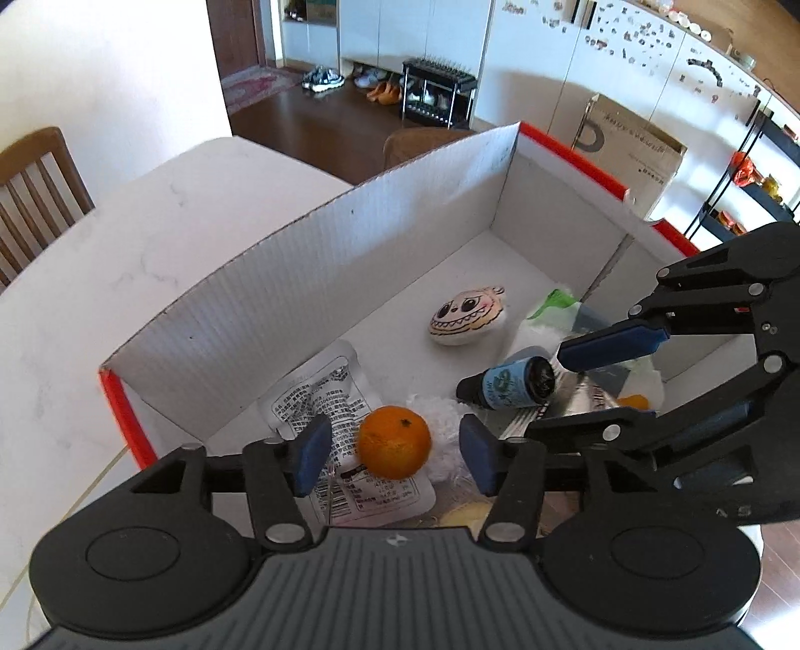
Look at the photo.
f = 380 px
**depth from camera for the orange
(A) 16 cm (B) 2 cm (C) 8 cm (D) 4 cm**
(A)

**Please tell me whether the open cardboard box or the cartoon-face plush is farther from the camera.
(A) the cartoon-face plush (B) the open cardboard box**
(A)

**I'd like to know which is nearer the camera: the white table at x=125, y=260 or the flat printed foil packet.
(A) the flat printed foil packet (B) the white table**
(A)

**How wide is the orange where the fingers would close on it?
(A) 1 cm (B) 6 cm (C) 4 cm (D) 2 cm**
(C)

**What's the 3D distance the open cardboard box at x=310, y=280 to the white table?
(A) 52 cm (B) 23 cm (C) 15 cm (D) 35 cm**
(B)

